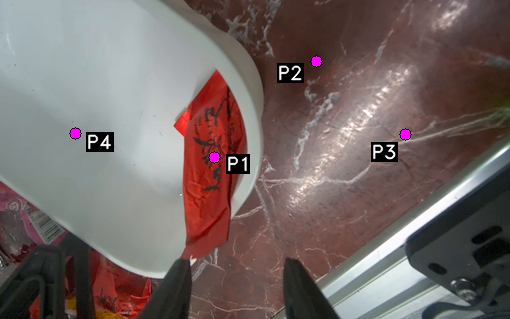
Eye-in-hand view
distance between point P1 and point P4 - 161 mm
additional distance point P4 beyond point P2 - 63 mm
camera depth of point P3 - 143 mm
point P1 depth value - 120 mm
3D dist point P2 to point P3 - 65 mm
